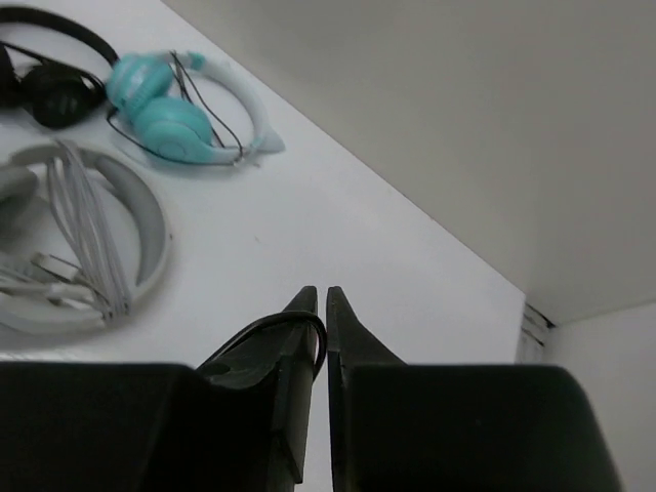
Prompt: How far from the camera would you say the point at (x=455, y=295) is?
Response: 26.1 inches

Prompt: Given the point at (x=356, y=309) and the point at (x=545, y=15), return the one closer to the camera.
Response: the point at (x=545, y=15)

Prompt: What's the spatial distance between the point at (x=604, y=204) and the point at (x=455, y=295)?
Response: 9.9 inches

